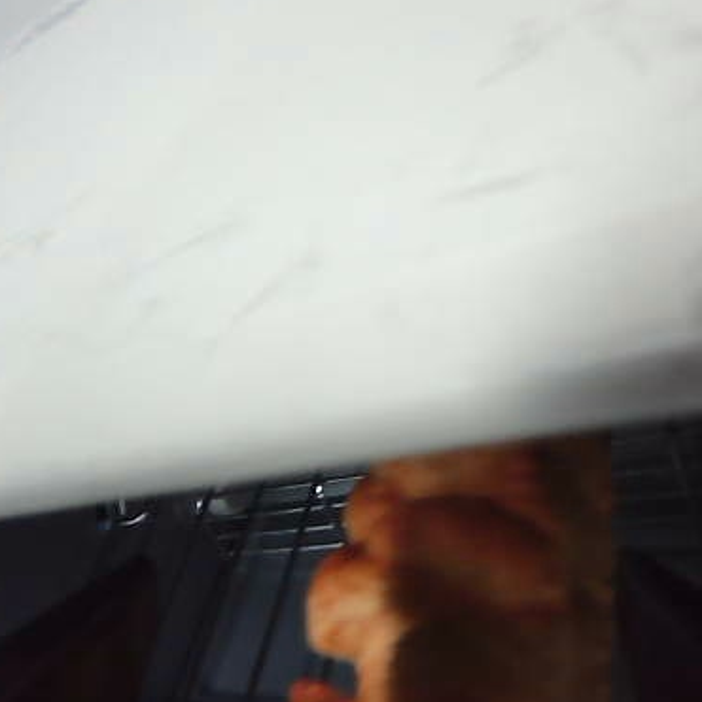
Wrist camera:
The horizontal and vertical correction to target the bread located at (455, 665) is 0.009 metres to the right and 0.011 metres down.
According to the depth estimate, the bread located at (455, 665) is 0.122 metres from the camera.
